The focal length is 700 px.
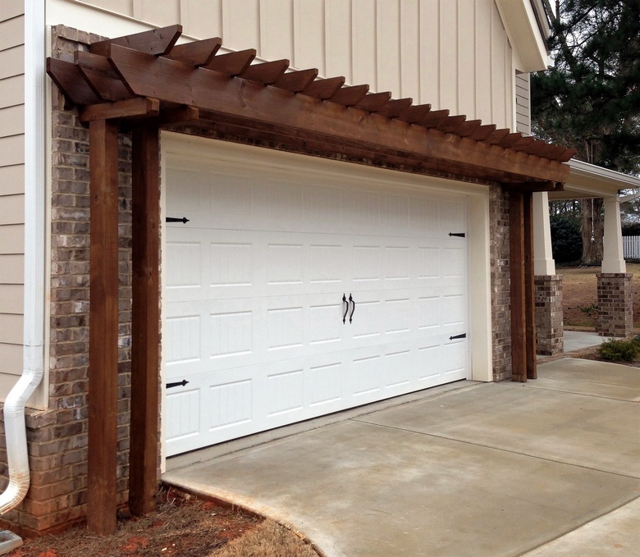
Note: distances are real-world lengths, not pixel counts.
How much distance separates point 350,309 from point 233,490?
114 inches

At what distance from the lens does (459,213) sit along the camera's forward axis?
9109 millimetres

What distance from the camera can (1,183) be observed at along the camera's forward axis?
4.46 meters

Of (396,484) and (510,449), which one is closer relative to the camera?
(396,484)

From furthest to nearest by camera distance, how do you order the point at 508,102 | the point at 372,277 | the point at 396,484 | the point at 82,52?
the point at 508,102
the point at 372,277
the point at 396,484
the point at 82,52

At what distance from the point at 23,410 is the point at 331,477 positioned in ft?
7.30

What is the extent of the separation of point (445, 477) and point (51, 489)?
2741mm

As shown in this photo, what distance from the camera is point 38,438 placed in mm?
4227

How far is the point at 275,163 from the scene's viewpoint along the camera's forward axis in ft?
20.6

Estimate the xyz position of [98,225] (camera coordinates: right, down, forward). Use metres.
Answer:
(-1.34, -0.32, 4.25)

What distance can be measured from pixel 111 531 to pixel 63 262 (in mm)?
1666

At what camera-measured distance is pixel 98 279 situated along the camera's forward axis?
167 inches

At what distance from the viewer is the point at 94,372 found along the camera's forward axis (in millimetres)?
4250

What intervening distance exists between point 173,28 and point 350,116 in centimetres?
180

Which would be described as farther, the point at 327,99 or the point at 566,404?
the point at 566,404

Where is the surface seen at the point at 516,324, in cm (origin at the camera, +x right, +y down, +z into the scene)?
(258, 60, 925)

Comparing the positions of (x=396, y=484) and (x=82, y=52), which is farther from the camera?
(x=396, y=484)

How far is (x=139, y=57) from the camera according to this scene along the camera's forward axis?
3992 millimetres

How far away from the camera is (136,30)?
4.91 meters

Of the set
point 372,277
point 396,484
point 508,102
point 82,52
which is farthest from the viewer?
point 508,102

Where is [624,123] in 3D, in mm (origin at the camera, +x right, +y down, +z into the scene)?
(7481, -3806, 17266)

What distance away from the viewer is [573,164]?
37.2 feet

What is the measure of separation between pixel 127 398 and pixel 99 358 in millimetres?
616
